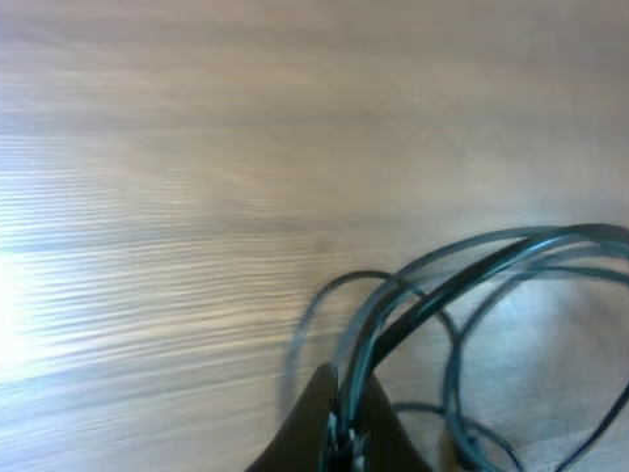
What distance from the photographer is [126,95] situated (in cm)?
19.8

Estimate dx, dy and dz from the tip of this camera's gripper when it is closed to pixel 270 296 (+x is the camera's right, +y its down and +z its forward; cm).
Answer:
(-2.7, -0.6, 10.6)

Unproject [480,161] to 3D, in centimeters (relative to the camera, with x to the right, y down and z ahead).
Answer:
(9.7, -4.3, 24.1)

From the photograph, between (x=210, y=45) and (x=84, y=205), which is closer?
(x=84, y=205)

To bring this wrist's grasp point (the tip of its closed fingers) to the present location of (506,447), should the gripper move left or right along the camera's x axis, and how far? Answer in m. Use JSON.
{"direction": "right", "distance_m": 0.096}

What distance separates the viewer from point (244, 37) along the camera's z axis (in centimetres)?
21.6

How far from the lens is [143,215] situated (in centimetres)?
19.3

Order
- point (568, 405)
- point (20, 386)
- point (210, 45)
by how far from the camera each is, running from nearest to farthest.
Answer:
1. point (20, 386)
2. point (210, 45)
3. point (568, 405)

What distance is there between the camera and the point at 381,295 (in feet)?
0.703

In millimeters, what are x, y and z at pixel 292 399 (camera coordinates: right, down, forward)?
(-10, 75, 197)

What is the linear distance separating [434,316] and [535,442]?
9.3 centimetres

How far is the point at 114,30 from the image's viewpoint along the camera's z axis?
0.201 m

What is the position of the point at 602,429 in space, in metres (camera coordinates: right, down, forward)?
(0.170, 0.115, 0.236)

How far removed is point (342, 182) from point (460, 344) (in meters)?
0.106

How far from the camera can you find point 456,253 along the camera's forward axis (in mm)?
228

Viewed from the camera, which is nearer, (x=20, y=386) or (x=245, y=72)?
(x=20, y=386)

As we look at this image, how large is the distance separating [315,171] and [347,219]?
2.9 centimetres

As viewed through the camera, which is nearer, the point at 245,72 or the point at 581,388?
the point at 245,72

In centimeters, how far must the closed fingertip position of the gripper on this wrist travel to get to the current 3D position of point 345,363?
11.4

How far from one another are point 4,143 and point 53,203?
0.031 meters

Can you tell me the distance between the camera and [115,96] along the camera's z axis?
197 mm

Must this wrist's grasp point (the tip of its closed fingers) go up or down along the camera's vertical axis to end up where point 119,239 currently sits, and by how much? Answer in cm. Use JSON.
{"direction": "up", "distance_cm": 3.3}

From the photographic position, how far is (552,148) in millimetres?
256

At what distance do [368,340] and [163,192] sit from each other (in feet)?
0.390

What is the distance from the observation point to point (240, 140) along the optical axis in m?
0.208

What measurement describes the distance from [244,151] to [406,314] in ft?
0.377

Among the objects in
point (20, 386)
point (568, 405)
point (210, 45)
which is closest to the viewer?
point (20, 386)
